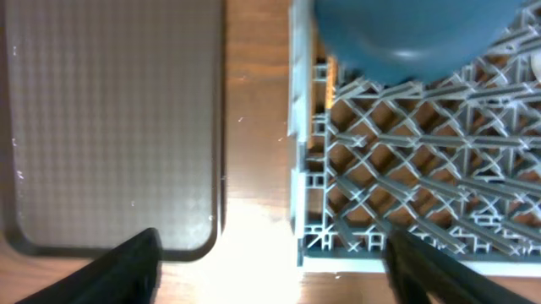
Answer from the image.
Prompt: How far is the spot at pixel <183, 164> from me, looking through this camera? No need to be exact.
Response: Roughly 363 millimetres

Prompt: How far is the spot at pixel <78, 120> from me, looking through this camera? No need to be exact.
Response: Roughly 363 millimetres

Prompt: How far is the spot at pixel <61, 111> from me, looking through this camera? No need to be exact.
Response: Roughly 363 millimetres

